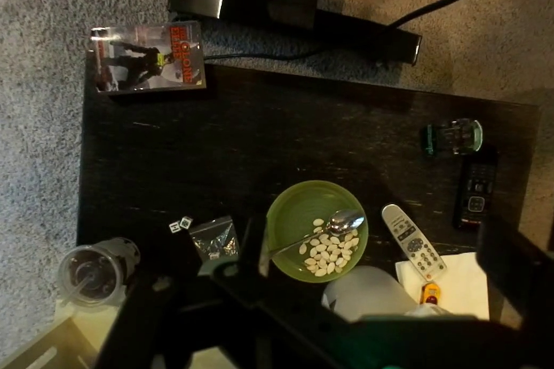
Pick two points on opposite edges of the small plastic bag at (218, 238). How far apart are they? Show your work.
Real span ≈ 7.6 cm
Opposite edges: (195, 245), (235, 234)
Apparent span = √((235 − 195)² + (245 − 234)²) = 41 px
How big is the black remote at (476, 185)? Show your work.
Real span ≈ 15.0 cm
Opposite edges: (469, 229), (483, 145)
Apparent span = √((483 − 469)² + (229 − 145)²) = 85 px
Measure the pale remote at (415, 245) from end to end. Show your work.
Real span ≈ 16.1 cm
Opposite edges: (387, 205), (437, 276)
Apparent span = √((437 − 387)² + (276 − 205)²) = 87 px
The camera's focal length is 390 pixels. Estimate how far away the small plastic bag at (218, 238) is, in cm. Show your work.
Depth = focal length × real span / apparent span = 390 × 7.6 / 41 = 72.3 cm
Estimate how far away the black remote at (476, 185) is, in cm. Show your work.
Depth = focal length × real span / apparent span = 390 × 15.0 / 85 = 68.8 cm
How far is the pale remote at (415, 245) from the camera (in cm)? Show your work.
Depth = focal length × real span / apparent span = 390 × 16.1 / 87 = 72.2 cm
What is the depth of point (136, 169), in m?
0.70
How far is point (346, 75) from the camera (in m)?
1.07
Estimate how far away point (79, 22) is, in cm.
104.6
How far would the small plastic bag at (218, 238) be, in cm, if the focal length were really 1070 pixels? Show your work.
Depth = focal length × real span / apparent span = 1070 × 7.6 / 41 = 198.3 cm
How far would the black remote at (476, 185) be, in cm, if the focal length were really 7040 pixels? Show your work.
Depth = focal length × real span / apparent span = 7040 × 15.0 / 85 = 1242.4 cm
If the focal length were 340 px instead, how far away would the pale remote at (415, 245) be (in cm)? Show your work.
Depth = focal length × real span / apparent span = 340 × 16.1 / 87 = 62.9 cm
